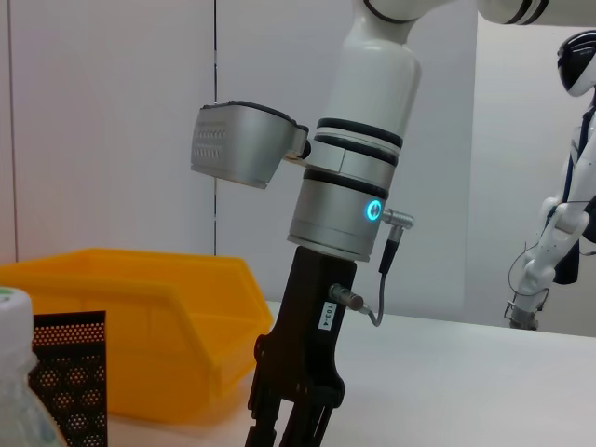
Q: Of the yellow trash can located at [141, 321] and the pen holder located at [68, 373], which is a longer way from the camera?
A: yellow trash can
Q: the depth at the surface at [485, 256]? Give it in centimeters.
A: 229.0
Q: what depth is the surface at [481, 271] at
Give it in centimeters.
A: 230.0
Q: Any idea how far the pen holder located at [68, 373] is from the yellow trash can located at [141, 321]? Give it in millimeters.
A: 118
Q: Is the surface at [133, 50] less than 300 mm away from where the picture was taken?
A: No.
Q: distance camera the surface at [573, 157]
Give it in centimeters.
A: 192.7
